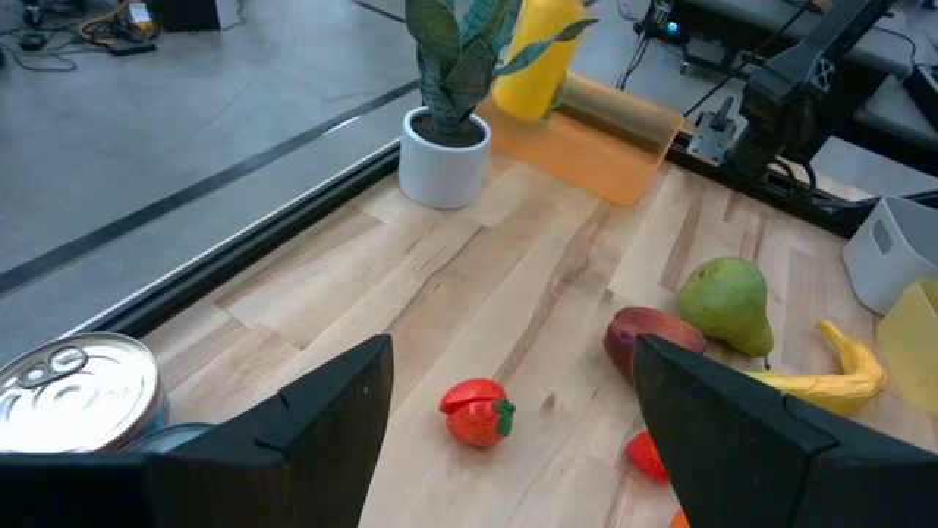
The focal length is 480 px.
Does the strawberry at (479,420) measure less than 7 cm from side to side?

Yes

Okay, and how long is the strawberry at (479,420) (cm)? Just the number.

4.4

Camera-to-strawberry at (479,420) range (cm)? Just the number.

31.3

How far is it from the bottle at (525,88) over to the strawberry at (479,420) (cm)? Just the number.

42.5

